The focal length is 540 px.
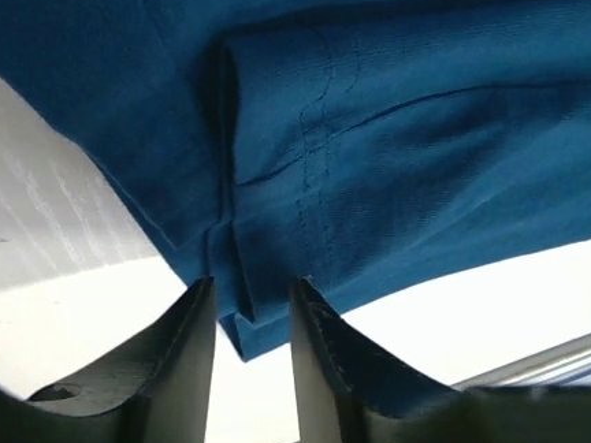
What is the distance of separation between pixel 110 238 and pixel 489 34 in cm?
10.8

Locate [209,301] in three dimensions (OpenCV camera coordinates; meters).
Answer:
(-0.021, 0.020, 0.132)

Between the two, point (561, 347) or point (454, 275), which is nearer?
point (454, 275)

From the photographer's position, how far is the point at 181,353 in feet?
0.30

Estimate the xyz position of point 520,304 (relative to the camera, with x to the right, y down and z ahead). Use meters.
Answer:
(0.121, 0.045, 0.303)

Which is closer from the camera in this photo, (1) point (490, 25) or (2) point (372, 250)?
(1) point (490, 25)

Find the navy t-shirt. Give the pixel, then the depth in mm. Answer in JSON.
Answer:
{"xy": [390, 99], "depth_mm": 133}

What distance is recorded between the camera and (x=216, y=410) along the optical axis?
26.4 cm

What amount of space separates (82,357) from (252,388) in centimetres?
9.6

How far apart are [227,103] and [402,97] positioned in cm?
4.6

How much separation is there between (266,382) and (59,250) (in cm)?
14.4

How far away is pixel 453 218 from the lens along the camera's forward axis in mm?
167

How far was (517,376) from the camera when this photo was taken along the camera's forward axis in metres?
0.41

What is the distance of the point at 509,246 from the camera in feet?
0.68

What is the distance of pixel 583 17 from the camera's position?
0.457ft

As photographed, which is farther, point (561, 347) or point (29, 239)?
point (561, 347)

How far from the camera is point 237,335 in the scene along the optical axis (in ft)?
0.58

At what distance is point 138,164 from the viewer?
0.391 feet
